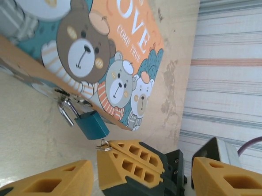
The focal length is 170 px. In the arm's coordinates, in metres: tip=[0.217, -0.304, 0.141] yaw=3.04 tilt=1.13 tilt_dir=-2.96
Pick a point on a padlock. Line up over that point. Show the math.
Padlock: at (92, 124)
Where the gripper would land: (13, 131)
Gap right in the picture ≈ 0.034 m
Gap up in the picture ≈ 0.005 m
Picture right, in the arm's axes = (cos(yaw), sin(yaw)) = (cos(3.04), sin(3.04)) = (-0.995, 0.101)
Picture up, in the arm's axes = (-sin(yaw), cos(yaw)) = (-0.101, -0.995)
Move = gap right × picture right + gap up × picture up = 0.034 × (-0.995, 0.101) + 0.005 × (-0.101, -0.995) = (-0.034, -0.002) m
Target = tip + move = (0.217, -0.304) + (-0.034, -0.002) = (0.183, -0.306) m
Distance to move = √((-0.034)² + (-0.002)²) = 0.034 m
Already lined up (within 0.02 m)? 0.034 ≥ 0.02, so no
